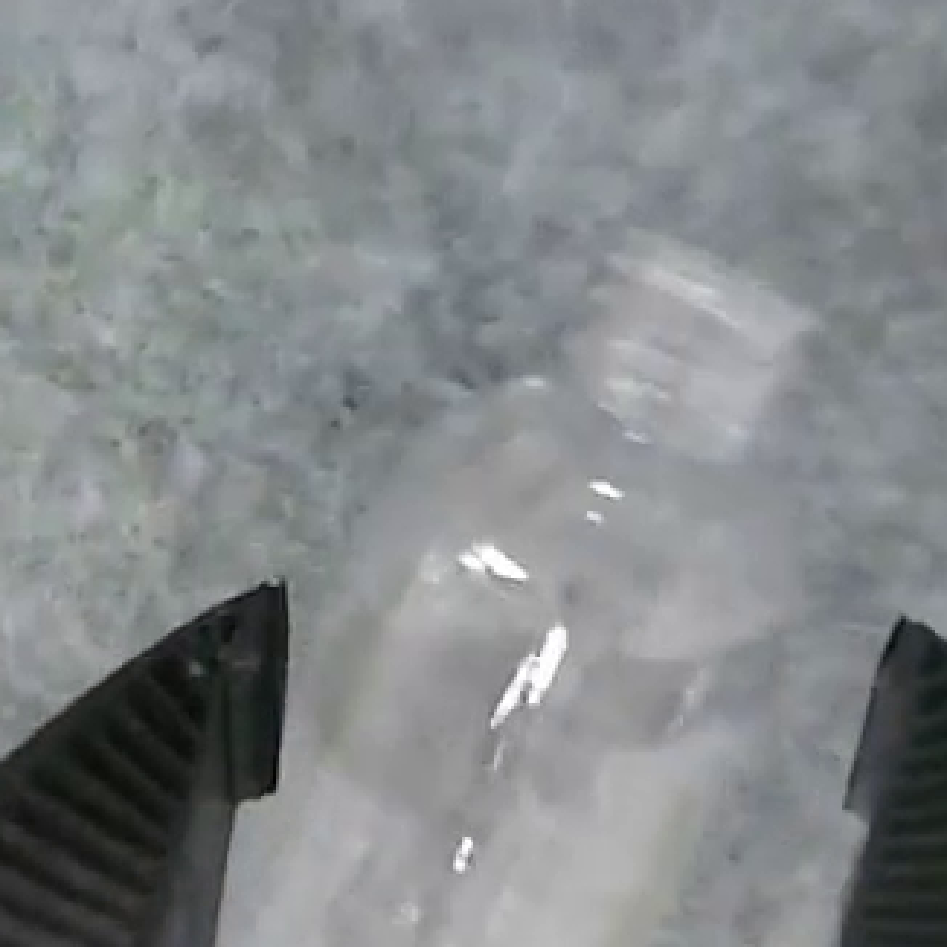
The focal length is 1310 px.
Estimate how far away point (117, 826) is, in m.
0.096
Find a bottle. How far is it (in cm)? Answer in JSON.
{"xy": [506, 742], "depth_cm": 15.6}
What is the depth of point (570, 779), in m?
0.158
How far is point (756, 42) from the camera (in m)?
0.132
